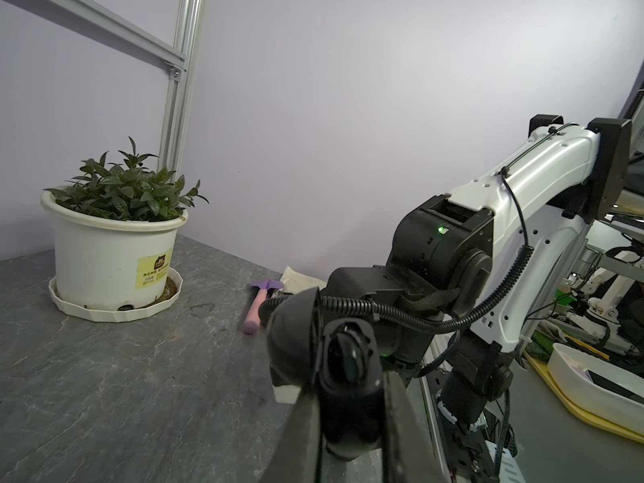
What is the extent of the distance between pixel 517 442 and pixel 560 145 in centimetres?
43.3

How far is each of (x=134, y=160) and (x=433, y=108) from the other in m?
0.603

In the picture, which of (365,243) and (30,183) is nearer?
(30,183)

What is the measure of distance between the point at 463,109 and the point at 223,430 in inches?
28.40

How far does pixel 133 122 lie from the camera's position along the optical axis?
638 mm

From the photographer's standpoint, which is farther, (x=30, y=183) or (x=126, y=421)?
(x=30, y=183)

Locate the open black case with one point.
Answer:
[348,368]

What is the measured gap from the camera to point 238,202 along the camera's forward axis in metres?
0.754

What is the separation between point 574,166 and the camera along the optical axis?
24.7cm

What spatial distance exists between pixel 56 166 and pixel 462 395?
769 millimetres

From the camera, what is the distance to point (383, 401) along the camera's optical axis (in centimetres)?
8.1

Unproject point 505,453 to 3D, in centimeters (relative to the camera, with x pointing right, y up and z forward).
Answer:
(27.4, -29.6, 38.3)

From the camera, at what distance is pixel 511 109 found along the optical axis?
58.7 cm

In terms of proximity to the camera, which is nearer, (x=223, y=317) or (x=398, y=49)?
(x=223, y=317)

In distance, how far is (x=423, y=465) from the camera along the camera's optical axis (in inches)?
2.35

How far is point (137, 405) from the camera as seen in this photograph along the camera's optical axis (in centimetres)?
31.5

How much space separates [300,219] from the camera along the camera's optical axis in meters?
0.733

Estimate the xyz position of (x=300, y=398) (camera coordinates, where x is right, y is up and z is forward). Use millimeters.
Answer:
(-6, -45, 84)
